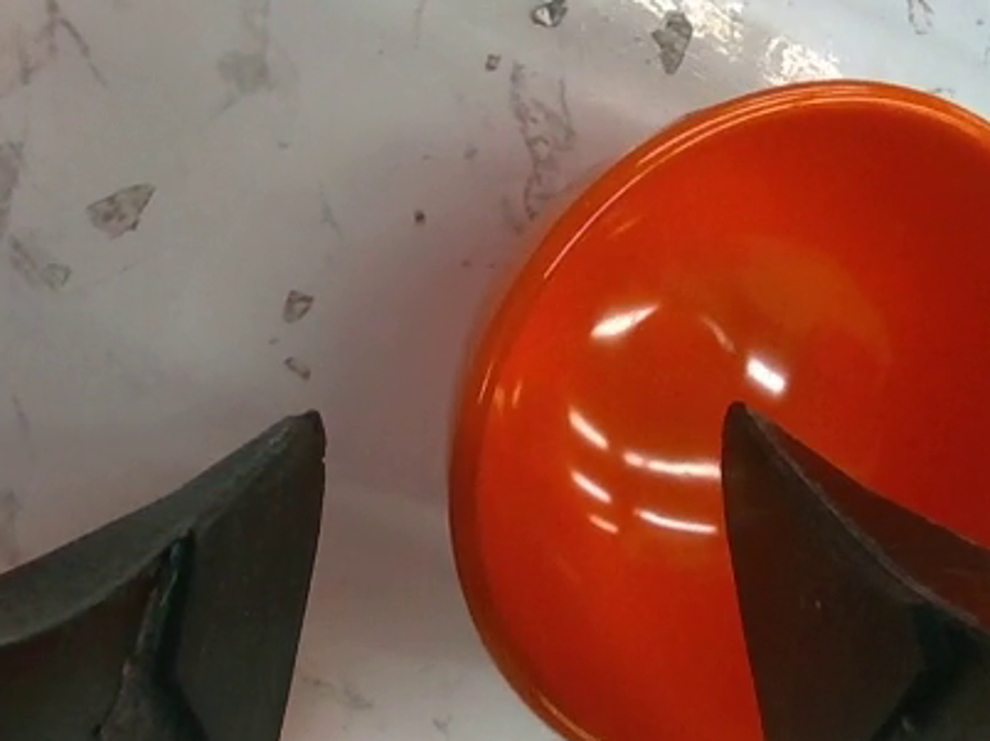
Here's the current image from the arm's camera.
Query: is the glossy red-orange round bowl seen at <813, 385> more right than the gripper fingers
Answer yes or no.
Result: yes
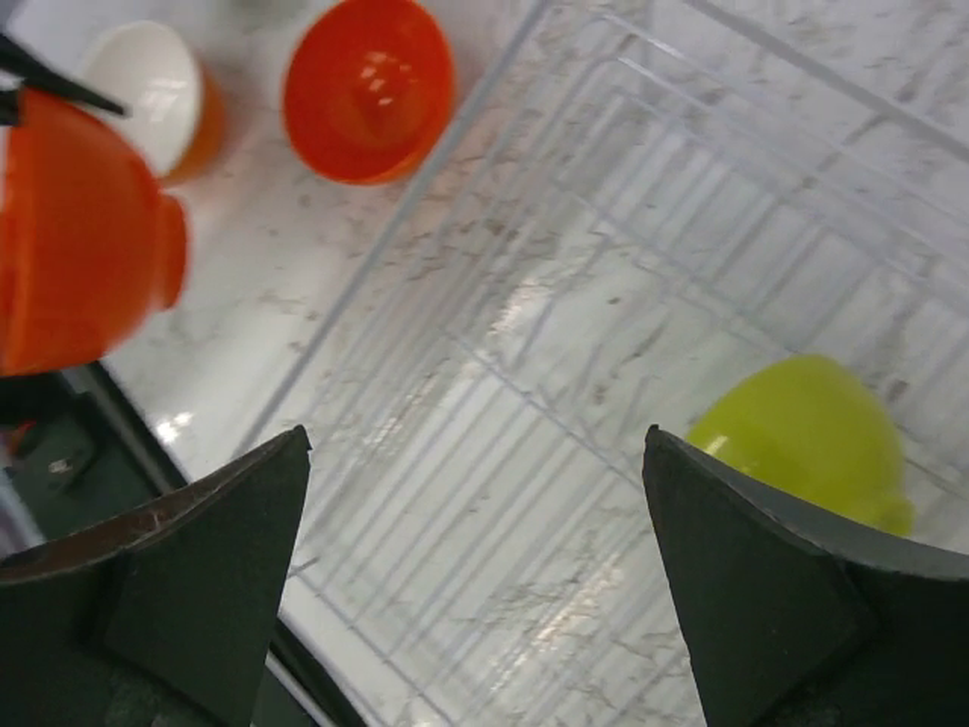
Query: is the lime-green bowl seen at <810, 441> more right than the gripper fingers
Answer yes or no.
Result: yes
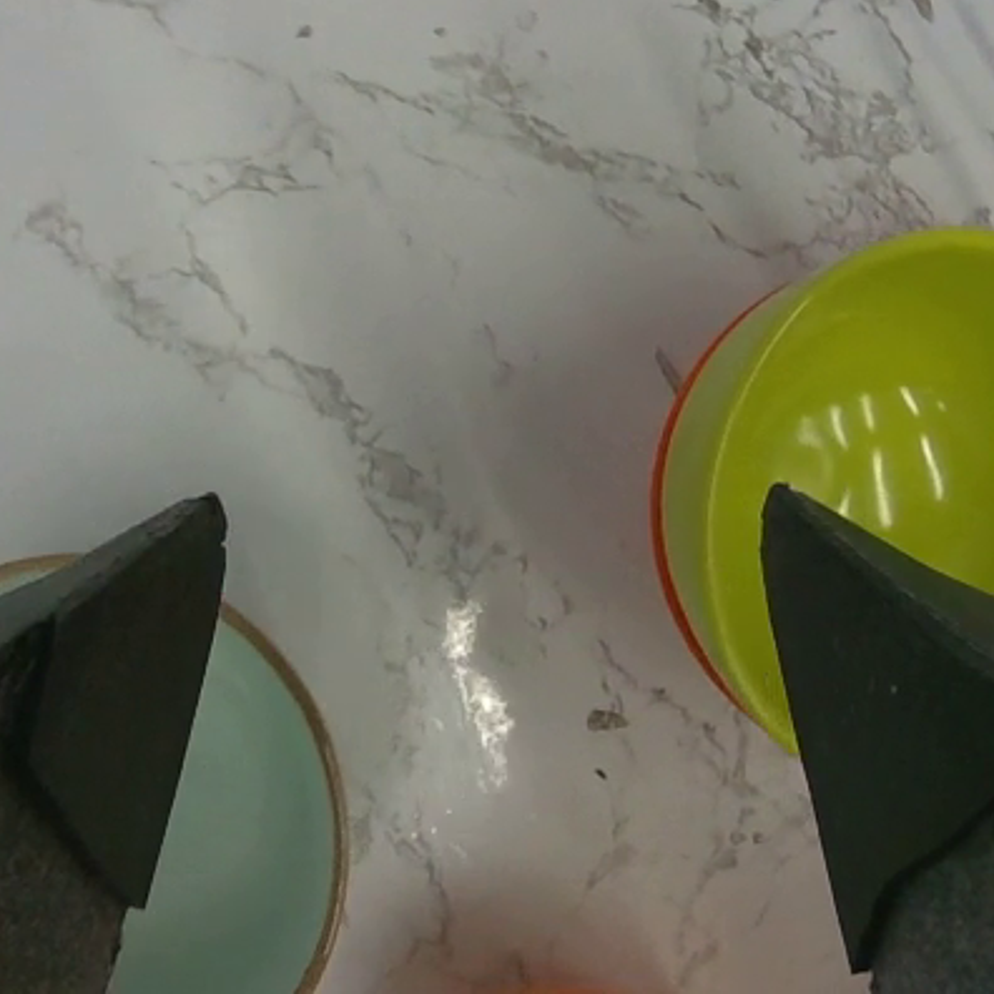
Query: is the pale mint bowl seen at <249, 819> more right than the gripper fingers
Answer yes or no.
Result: no
